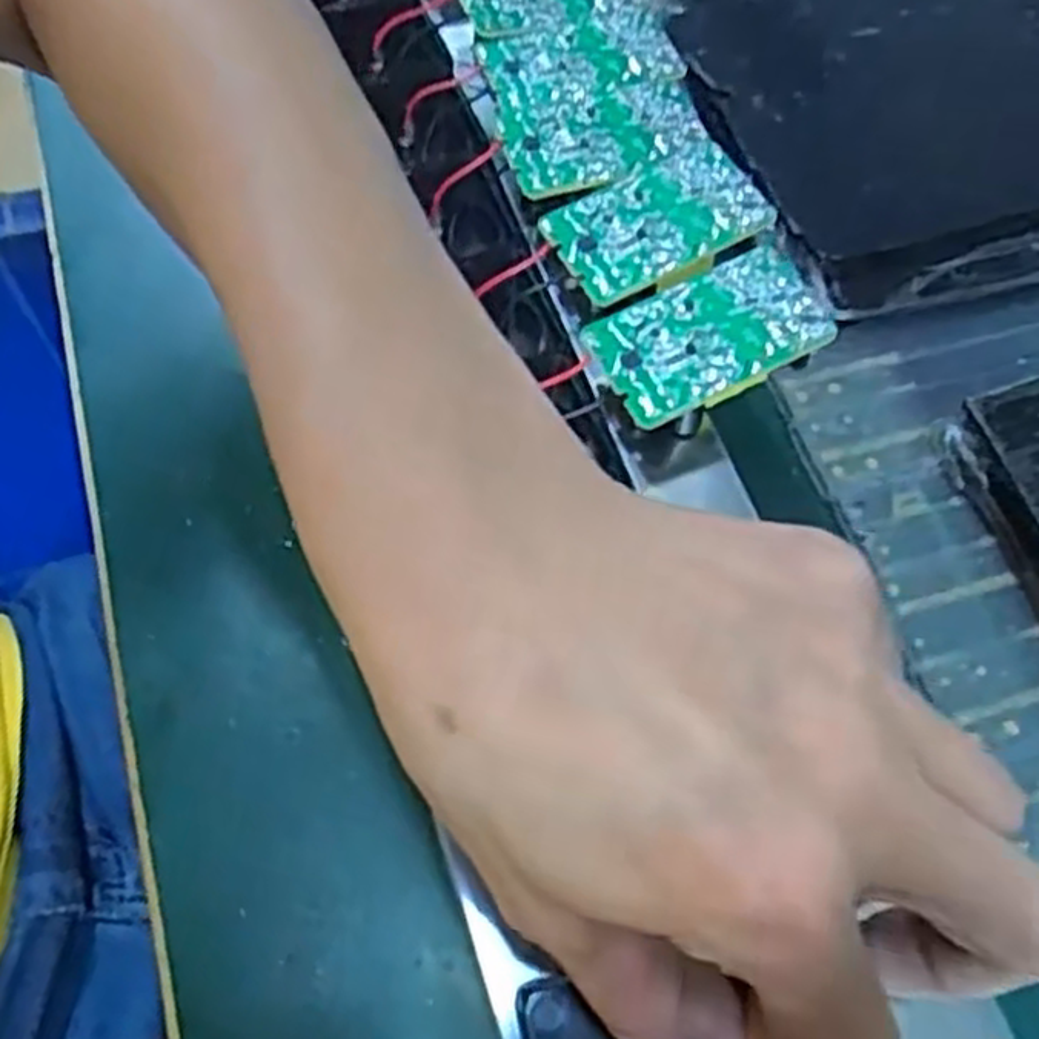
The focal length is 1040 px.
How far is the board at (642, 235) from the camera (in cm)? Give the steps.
Opposite edges: (564, 268), (748, 178)
Physical span ≈ 6.2 cm
Apparent span = √((748 - 564)² + (268 - 178)²) = 205 px
Depth = focal length × physical span / apparent span = 1040 × 6.2 / 205 = 31.5 cm
